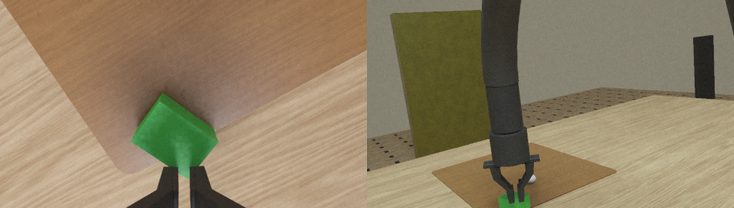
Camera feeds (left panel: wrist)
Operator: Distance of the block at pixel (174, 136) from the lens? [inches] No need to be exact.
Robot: I'd say 6 in.
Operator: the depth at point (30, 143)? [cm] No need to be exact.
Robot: The camera is 18 cm from point (30, 143).
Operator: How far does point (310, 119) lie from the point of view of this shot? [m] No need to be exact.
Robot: 0.18 m, roughly.
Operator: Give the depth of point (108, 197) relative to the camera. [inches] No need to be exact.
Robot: It's about 8 in away.
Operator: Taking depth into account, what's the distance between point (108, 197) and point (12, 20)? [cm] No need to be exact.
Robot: Estimated: 13 cm.
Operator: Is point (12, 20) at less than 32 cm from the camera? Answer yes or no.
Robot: yes
